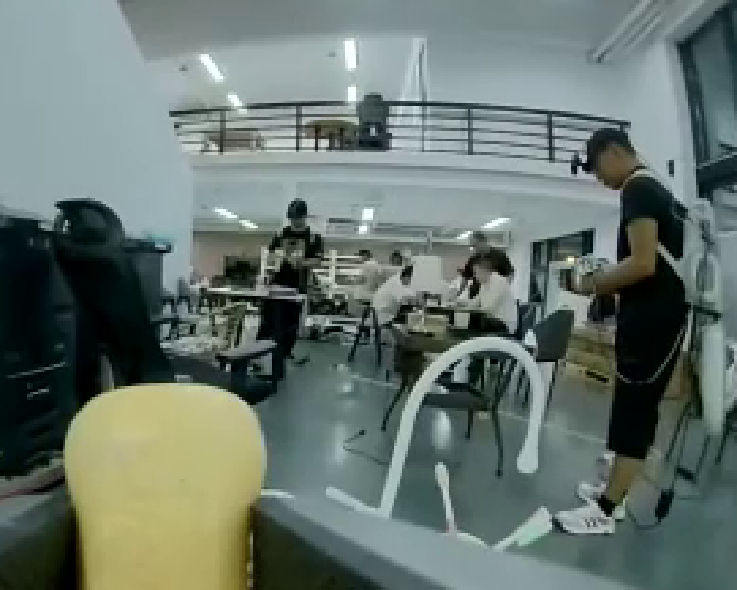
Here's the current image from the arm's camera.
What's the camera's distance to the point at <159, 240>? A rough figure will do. 2.0 meters.
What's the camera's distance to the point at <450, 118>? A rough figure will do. 6.2 meters.
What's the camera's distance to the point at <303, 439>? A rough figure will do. 2.3 meters.
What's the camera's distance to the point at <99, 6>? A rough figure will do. 2.1 meters.
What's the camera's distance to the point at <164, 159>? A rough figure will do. 3.2 meters.
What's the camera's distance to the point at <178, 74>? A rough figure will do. 6.1 meters.
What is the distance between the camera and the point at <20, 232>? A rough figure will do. 1.0 meters.
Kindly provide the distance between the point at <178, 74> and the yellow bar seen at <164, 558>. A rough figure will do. 7.8 meters.
